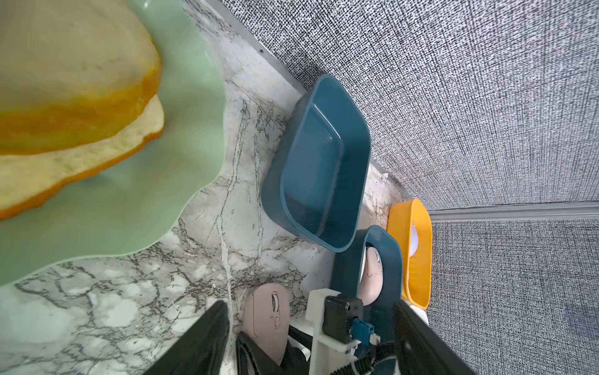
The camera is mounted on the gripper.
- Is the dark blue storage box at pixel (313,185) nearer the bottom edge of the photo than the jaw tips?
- No.
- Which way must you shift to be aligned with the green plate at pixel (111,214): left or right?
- Left.
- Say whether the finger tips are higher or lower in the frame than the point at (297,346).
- Higher.
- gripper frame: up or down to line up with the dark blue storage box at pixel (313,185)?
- Down.
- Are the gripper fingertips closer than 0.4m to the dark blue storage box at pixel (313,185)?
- Yes.
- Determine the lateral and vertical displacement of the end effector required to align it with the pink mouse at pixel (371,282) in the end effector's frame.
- Right 0.126m / down 0.237m.
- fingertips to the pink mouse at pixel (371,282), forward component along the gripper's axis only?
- 0.221m.
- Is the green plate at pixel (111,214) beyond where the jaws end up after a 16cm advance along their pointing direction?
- No.
